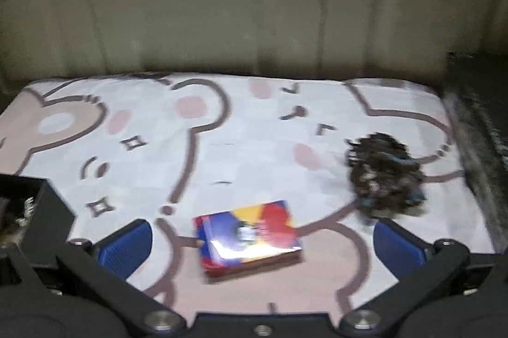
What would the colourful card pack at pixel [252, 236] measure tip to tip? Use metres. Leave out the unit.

0.091

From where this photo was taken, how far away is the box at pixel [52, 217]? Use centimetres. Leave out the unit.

29.6

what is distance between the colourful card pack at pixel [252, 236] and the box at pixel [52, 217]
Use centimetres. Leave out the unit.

20.6

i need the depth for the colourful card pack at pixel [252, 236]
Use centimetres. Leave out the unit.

31.3

